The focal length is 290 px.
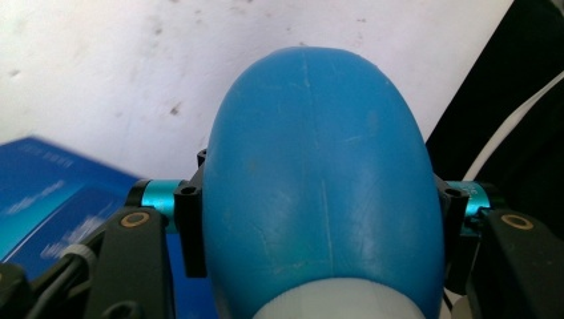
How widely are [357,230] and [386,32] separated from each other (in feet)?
0.88

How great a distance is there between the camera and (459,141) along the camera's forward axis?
1.309 feet

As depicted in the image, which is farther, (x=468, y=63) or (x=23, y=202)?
(x=468, y=63)

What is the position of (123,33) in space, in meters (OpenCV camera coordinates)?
(-0.151, -0.119, 0.271)

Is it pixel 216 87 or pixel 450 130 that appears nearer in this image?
pixel 216 87

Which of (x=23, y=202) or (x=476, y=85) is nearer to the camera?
(x=23, y=202)

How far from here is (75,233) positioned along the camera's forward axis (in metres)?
0.21

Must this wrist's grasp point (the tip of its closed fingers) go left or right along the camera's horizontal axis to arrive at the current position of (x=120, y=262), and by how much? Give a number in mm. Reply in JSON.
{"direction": "left", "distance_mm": 43}

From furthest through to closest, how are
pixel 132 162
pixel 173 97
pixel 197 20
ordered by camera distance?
pixel 132 162 → pixel 173 97 → pixel 197 20

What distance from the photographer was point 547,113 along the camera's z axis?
35.2 cm

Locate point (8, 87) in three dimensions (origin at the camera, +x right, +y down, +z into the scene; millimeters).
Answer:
(-272, -72, 286)

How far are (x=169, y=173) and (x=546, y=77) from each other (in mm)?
472

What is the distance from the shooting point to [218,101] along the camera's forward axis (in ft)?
0.97

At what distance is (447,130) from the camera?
0.40 meters

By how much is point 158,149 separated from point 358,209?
28.8cm

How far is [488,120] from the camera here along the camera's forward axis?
0.38m

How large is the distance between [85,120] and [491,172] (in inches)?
19.74

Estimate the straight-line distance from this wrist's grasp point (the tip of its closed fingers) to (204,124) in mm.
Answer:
215

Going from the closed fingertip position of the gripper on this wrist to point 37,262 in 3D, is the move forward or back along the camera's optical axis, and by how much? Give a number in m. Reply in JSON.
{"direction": "forward", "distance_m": 0.070}

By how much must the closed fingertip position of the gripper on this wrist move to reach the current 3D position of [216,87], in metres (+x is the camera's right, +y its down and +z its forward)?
(-0.076, -0.075, 0.178)

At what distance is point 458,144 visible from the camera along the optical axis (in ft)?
1.31

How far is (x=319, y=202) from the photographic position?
0.07m

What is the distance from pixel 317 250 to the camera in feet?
0.20

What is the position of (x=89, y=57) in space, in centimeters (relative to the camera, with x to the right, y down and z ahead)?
(-18.7, -9.9, 27.8)

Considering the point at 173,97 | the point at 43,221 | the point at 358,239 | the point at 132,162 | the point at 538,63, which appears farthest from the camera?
the point at 538,63

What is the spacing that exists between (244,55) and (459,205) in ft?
0.81

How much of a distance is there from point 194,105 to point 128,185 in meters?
0.11
